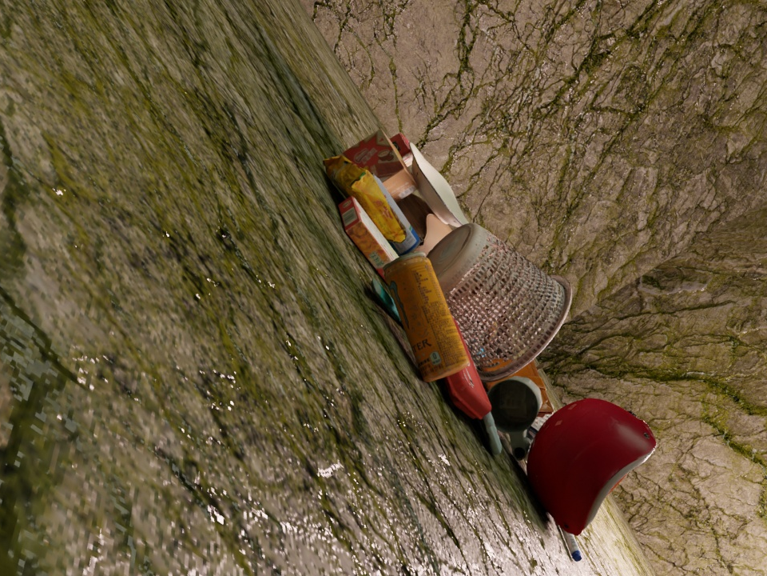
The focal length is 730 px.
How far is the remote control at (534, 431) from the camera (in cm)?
127.4
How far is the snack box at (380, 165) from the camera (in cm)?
123.5
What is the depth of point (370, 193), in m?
1.020
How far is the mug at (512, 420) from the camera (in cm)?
116.4
